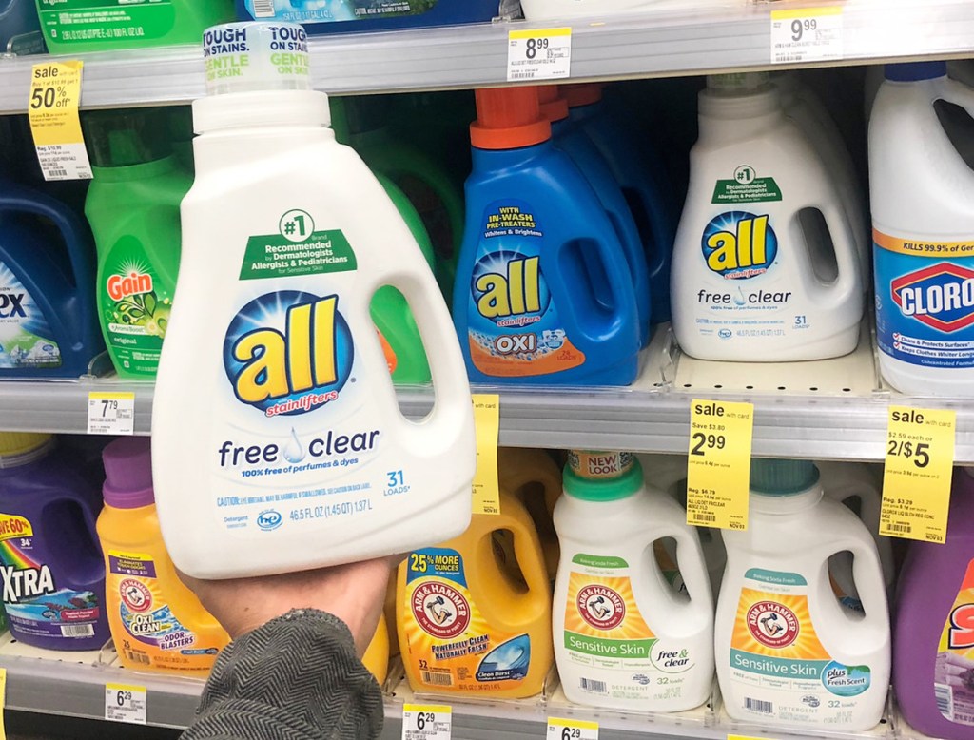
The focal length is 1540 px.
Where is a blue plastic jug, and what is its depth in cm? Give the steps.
Position in the image: (537, 260)
Edges: (499, 90), (567, 382)
Apparent size = sqrt((567 - 499)^2 + (382 - 90)^2) = 300 px
Real size: about 26.1 cm
Depth = focal length * real size / apparent size = 1540 * 26.1 / 300 = 134.0 cm
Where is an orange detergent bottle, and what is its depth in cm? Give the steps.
Position in the image: (148, 575)
Edges: (111, 443), (175, 671)
Apparent size = sqrt((175 - 111)^2 + (671 - 443)^2) = 237 px
Real size: about 23.9 cm
Depth = focal length * real size / apparent size = 1540 * 23.9 / 237 = 155.3 cm
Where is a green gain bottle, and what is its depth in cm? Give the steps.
Position in the image: (133, 232)
Edges: (131, 111), (137, 378)
Apparent size = sqrt((137 - 131)^2 + (378 - 111)^2) = 267 px
Real size: about 25.1 cm
Depth = focal length * real size / apparent size = 1540 * 25.1 / 267 = 144.8 cm
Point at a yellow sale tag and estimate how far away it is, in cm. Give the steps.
Position in the image: (918, 474)
Edges: (913, 538), (923, 409)
Apparent size = sqrt((923 - 913)^2 + (538 - 409)^2) = 129 px
Real size: about 10.8 cm
Depth = focal length * real size / apparent size = 1540 * 10.8 / 129 = 128.9 cm
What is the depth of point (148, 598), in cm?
155.9
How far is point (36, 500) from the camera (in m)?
1.601
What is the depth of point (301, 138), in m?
1.104
